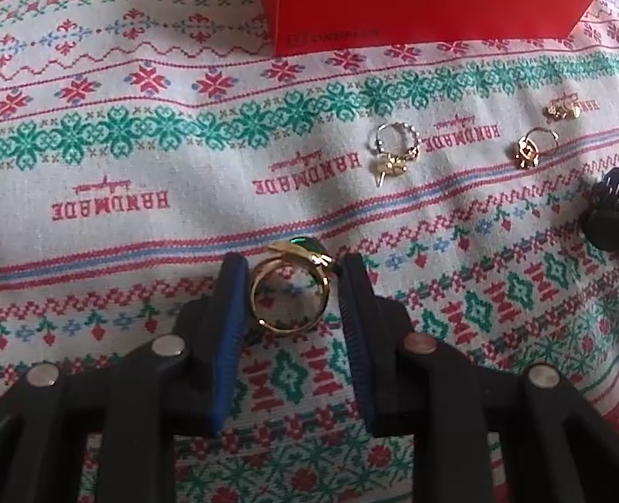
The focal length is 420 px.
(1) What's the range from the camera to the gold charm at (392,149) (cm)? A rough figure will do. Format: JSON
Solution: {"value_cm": 16}
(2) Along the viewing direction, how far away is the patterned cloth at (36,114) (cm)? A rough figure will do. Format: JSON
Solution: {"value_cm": 12}
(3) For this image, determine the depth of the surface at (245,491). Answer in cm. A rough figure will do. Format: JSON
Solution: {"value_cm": 11}
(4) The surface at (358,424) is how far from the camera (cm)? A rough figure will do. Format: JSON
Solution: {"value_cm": 12}
